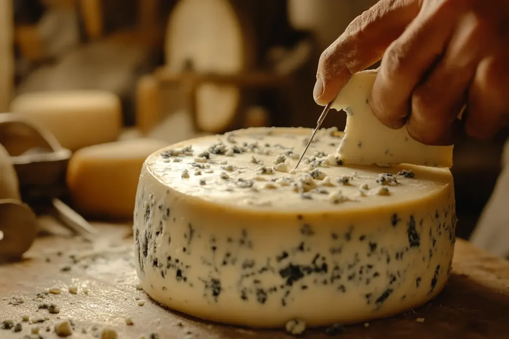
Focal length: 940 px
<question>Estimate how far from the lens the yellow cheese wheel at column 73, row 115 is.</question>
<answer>115.4 cm.</answer>
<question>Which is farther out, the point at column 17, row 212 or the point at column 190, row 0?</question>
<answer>The point at column 190, row 0.</answer>
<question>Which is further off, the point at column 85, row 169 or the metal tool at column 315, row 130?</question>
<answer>The point at column 85, row 169.</answer>
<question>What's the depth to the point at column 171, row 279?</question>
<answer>64.5 cm.</answer>
